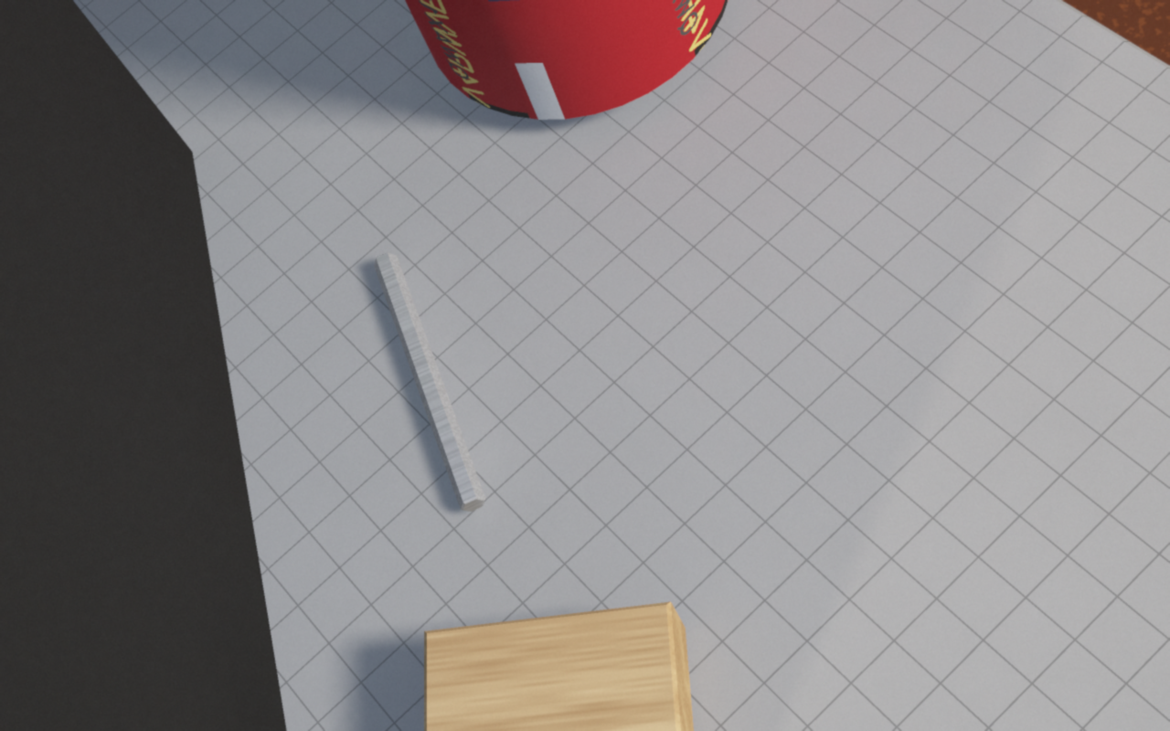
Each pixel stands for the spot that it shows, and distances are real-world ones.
| dist the point at (538,47) to the point at (254,542) | 0.11m. |
| depth reading for the point at (612,54) | 0.30m. |
| the point at (165,516) distance to camera | 0.25m. |
| the point at (538,47) distance from viewpoint | 0.30m. |
| point-to-point distance the point at (165,516)–the point at (643,365) | 0.09m. |
| direct distance the point at (1092,310)–the point at (612,54) | 0.11m. |
